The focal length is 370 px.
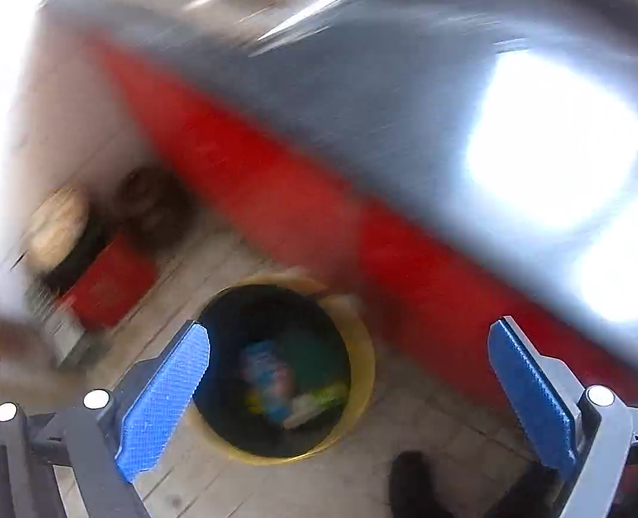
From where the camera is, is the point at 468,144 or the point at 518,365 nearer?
the point at 518,365

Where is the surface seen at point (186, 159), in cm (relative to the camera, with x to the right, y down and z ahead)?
(-29.2, -21.1, 74.0)

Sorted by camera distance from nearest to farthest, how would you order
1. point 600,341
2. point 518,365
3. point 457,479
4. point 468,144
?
point 518,365 < point 600,341 < point 468,144 < point 457,479

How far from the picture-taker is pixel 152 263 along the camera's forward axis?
102.3 centimetres

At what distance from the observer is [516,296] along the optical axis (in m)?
0.208

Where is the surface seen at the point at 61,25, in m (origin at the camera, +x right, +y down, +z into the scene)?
(-0.599, -0.498, 0.542)

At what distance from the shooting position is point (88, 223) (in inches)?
29.81

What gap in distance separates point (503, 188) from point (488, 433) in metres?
0.826

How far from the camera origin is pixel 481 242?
7.85 inches

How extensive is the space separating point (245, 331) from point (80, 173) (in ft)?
2.264

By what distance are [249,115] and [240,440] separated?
0.421 m

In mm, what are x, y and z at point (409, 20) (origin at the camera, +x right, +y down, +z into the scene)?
(82, -221, 280)

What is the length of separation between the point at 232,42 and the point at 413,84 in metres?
0.168

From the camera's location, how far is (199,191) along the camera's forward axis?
90.6 centimetres

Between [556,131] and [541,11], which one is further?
[541,11]

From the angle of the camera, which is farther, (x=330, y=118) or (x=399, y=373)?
(x=399, y=373)

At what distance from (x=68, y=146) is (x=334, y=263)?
0.771 meters

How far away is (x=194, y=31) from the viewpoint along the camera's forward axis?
296mm

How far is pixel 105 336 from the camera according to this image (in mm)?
967

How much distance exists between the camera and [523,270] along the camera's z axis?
0.624 feet

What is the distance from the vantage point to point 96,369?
3.047 feet

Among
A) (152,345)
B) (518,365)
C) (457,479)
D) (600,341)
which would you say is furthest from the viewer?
(152,345)

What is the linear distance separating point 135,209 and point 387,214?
85.8 centimetres
